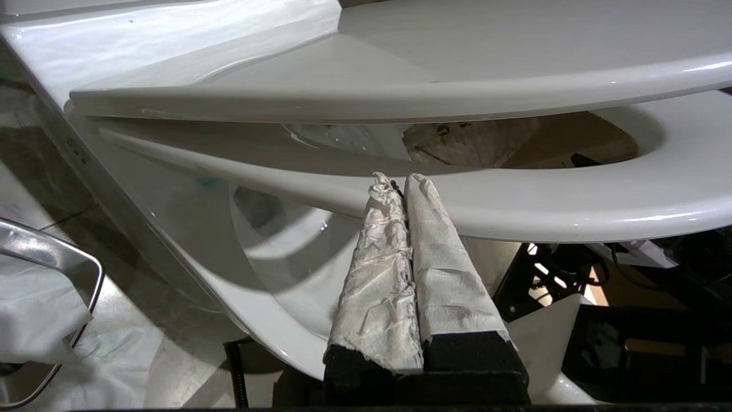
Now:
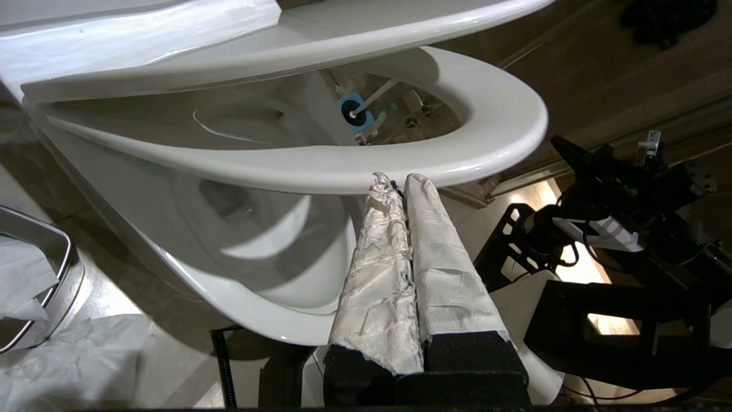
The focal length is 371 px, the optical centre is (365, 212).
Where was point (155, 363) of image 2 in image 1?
[166, 379]
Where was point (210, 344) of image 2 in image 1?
[224, 357]
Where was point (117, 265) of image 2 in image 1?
[126, 272]
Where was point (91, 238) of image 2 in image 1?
[98, 241]
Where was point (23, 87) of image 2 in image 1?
[72, 94]
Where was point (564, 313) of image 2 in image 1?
[601, 339]
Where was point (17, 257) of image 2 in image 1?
[41, 287]
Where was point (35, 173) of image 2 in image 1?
[30, 165]
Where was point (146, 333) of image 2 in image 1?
[157, 347]
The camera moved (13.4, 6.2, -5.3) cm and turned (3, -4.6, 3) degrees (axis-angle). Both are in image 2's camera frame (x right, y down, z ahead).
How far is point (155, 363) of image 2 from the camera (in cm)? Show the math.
Match in image 1: (166, 379)
Lens distortion: small
Corrected for the turn = (166, 379) rotated by (-3, 4.6, -3) degrees = (208, 405)
Parallax in x = 208 − 155 = 53 px
Pixels from centre = 208 − 365 = -157 px
Depth = (focal length × move right − pixels from centre × move ahead) / parallax = (371 × 13.4 − (-157) × (-5.3)) / 53 = (4971.4 − 832.1) / 53 = 4139.3 / 53 = 78.1 cm
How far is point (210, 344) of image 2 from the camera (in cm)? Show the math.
Match in image 1: (224, 357)
Lens distortion: small
Corrected for the turn = (224, 357) rotated by (-3, 4.6, -3) degrees = (263, 382)
Parallax in x = 263 − 210 = 53 px
Pixels from centre = 263 − 365 = -102 px
Depth = (focal length × move right − pixels from centre × move ahead) / parallax = (371 × 13.4 − (-102) × (-5.3)) / 53 = (4971.4 − 540.6) / 53 = 4430.8 / 53 = 83.6 cm
